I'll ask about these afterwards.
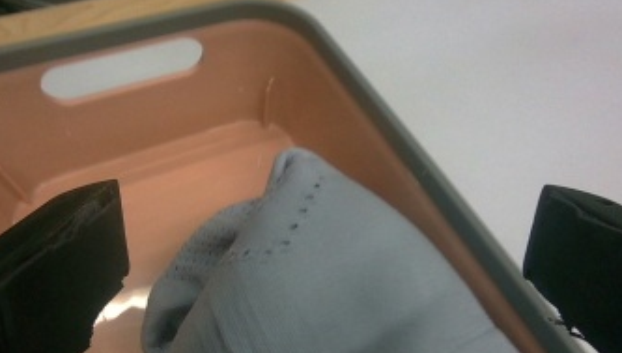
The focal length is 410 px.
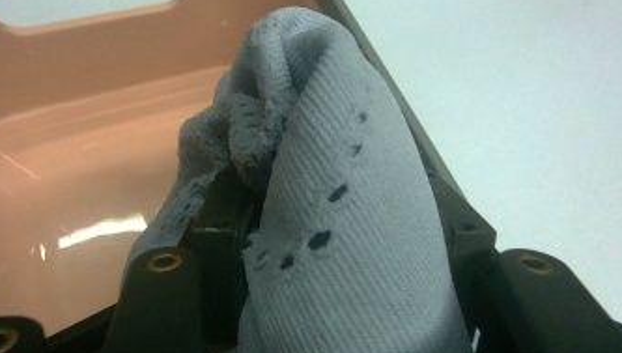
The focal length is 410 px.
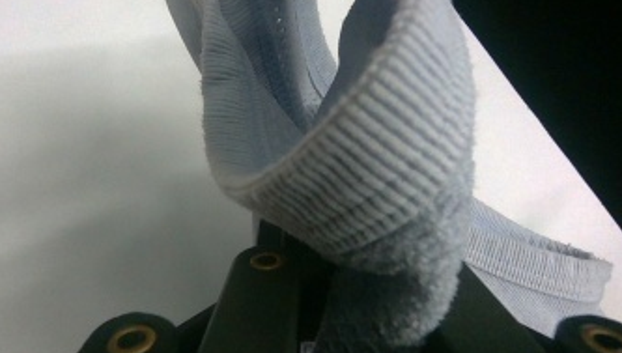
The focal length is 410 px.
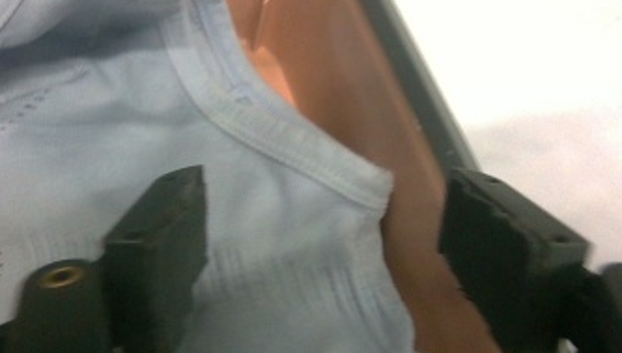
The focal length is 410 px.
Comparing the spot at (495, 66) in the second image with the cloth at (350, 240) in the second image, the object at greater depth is the spot at (495, 66) in the second image.
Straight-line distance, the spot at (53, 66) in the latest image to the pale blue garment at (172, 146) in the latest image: 5.8 centimetres.
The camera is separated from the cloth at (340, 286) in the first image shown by 11.9 centimetres.
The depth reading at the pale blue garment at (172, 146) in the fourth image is 14.2 centimetres.
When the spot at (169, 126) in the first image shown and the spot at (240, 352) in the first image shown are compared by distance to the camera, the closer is the spot at (240, 352) in the first image shown.
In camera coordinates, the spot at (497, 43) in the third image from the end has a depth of 31.7 centimetres.
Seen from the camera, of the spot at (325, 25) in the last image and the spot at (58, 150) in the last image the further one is the spot at (325, 25) in the last image.
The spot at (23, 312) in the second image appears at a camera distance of 17.5 centimetres.
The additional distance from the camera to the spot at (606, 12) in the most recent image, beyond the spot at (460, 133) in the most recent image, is 20.8 centimetres.
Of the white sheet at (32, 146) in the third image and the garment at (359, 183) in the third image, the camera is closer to the garment.
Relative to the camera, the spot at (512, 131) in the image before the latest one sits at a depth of 41.7 centimetres.
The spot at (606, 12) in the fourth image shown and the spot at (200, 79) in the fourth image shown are 34.2 centimetres apart.
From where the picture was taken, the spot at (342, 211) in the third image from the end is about 7.0 centimetres away.
